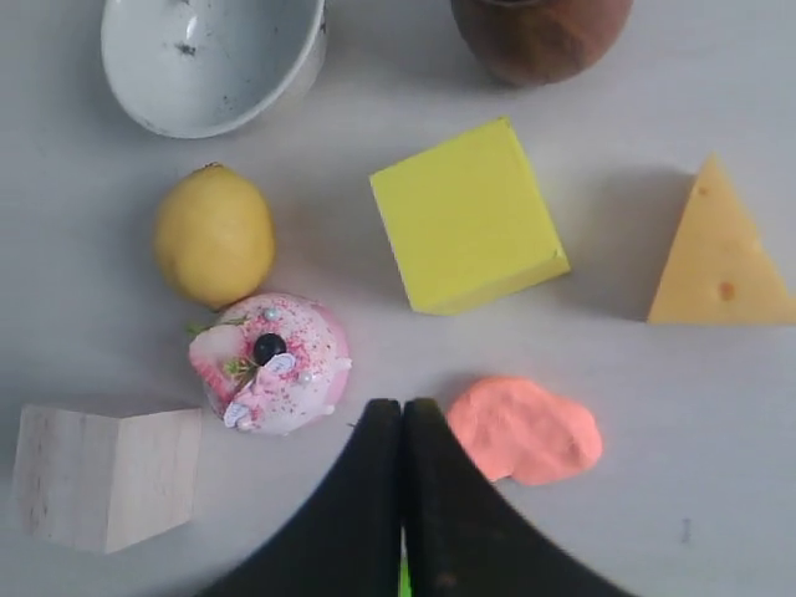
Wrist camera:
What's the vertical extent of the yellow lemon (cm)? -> 5.5
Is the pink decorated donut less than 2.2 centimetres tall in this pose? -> Nope.
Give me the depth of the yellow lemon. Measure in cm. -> 29.3
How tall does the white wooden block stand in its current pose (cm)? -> 6.1
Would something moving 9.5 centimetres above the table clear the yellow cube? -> Yep.
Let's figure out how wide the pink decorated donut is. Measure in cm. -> 7.0
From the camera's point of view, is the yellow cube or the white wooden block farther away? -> white wooden block
